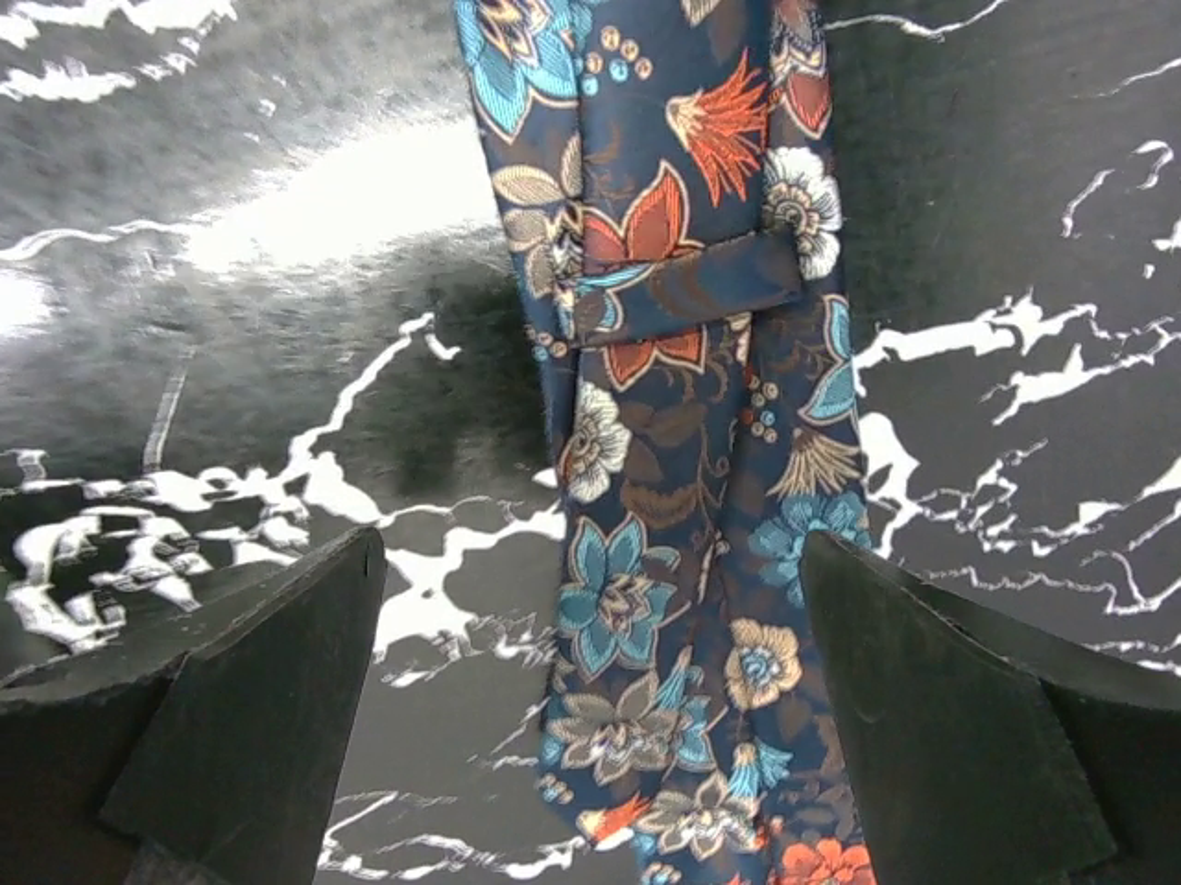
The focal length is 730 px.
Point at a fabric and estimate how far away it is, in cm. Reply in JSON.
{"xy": [654, 129], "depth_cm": 12.2}
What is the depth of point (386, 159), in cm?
13.6
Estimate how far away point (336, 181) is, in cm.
13.8
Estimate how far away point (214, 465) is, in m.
0.161
